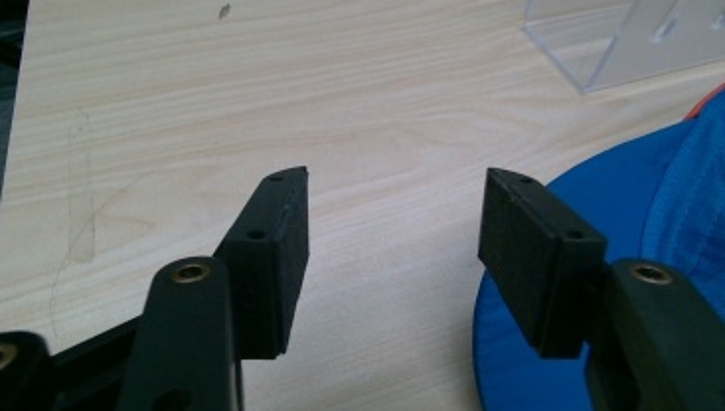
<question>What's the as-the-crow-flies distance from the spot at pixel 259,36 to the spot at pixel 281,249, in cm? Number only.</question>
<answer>20.5</answer>
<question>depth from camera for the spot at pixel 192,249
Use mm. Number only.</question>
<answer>171</answer>
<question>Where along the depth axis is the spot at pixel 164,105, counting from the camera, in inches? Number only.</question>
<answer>8.5</answer>
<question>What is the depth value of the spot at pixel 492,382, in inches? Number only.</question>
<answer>5.3</answer>
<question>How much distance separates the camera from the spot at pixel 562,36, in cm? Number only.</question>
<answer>25.4</answer>
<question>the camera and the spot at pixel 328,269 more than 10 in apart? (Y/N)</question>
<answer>N</answer>
